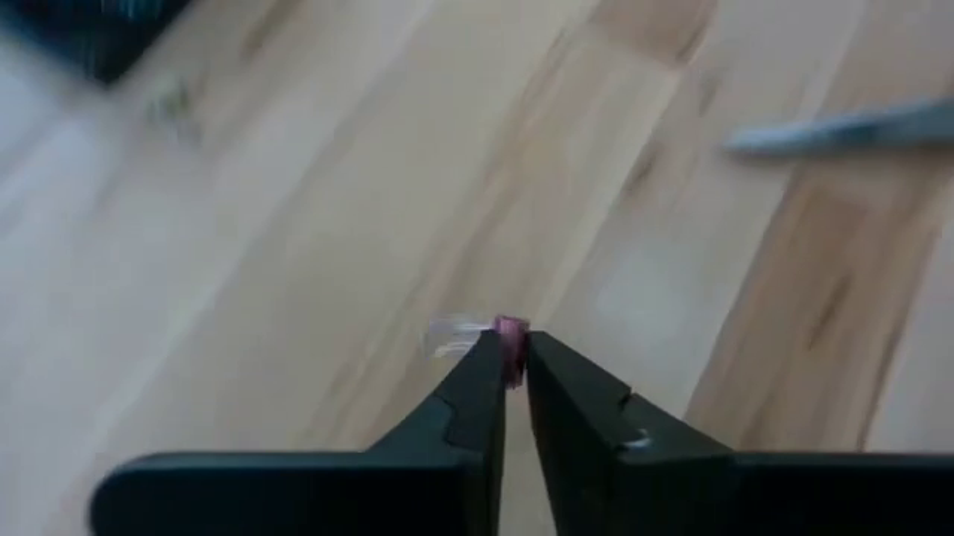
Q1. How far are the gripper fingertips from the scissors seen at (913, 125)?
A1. Approximately 14.5 cm

